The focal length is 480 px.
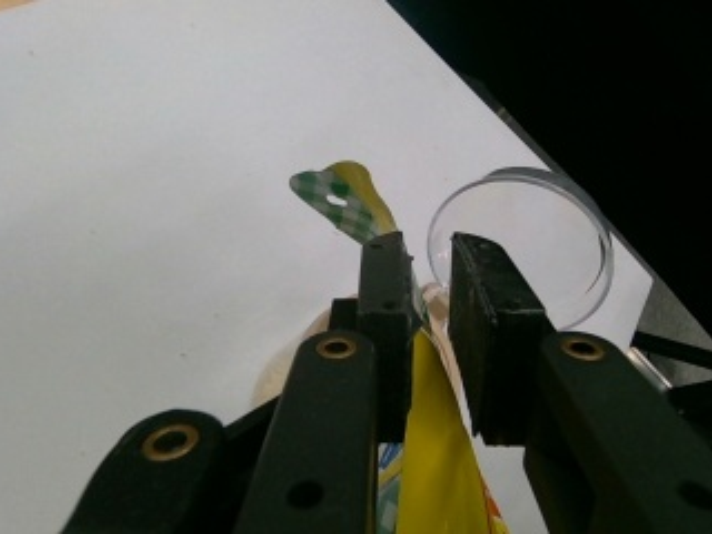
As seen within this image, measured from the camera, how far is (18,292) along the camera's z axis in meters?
0.256

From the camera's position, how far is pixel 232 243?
1.032 feet

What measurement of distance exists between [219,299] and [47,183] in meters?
0.115

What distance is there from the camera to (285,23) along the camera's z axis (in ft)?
1.346

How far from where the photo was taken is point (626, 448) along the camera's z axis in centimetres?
5.3

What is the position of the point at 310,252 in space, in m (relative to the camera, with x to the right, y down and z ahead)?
(-0.031, -0.010, 0.335)

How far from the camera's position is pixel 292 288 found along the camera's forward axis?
320mm

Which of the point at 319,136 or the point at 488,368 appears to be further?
the point at 319,136

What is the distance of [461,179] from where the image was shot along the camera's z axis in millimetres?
426

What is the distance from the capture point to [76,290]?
0.267 m

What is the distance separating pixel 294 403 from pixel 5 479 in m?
0.235

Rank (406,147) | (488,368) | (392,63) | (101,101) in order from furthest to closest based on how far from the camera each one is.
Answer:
(392,63) → (406,147) → (101,101) → (488,368)

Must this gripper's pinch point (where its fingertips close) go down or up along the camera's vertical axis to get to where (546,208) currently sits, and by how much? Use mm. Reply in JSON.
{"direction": "up", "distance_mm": 26}

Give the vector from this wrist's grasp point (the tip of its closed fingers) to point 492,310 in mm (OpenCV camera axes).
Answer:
(7, 5, -33)

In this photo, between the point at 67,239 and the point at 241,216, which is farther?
the point at 241,216

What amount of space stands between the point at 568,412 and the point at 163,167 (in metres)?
0.306

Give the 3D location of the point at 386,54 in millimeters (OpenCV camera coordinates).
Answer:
(29, -199, 450)

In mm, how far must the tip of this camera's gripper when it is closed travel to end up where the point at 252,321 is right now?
208

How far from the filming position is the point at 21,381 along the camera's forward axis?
242 millimetres

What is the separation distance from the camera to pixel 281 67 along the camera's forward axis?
1.279 feet

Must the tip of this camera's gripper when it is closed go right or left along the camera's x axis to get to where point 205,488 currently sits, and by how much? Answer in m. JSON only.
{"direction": "left", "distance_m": 0.033}

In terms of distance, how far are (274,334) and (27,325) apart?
0.418 feet

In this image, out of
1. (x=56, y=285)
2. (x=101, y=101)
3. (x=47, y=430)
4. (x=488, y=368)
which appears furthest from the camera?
(x=101, y=101)

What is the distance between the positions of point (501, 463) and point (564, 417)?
0.303 meters

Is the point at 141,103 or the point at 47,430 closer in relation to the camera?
the point at 47,430

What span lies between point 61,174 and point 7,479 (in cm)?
16.3

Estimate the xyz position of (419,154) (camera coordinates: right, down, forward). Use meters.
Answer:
(0.055, -0.097, 0.416)
